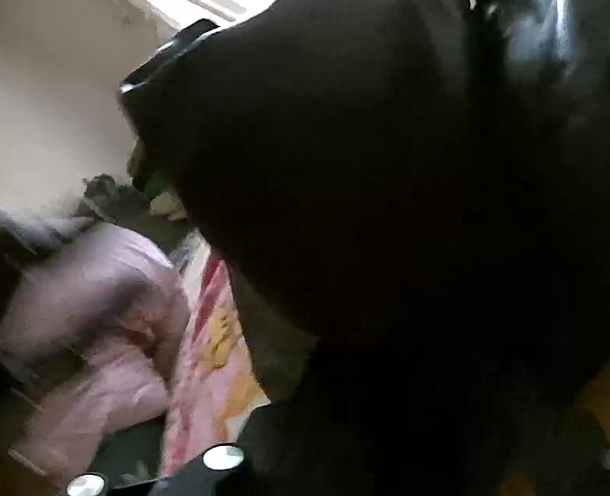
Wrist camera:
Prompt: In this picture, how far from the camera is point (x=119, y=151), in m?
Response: About 2.829 metres

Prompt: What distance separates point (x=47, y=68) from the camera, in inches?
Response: About 112.9 inches

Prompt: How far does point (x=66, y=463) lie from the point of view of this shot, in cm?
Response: About 72.4 centimetres

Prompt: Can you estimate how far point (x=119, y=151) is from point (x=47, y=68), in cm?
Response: About 93.4 centimetres

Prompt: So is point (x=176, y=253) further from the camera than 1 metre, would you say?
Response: Yes

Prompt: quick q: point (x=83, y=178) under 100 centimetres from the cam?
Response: No

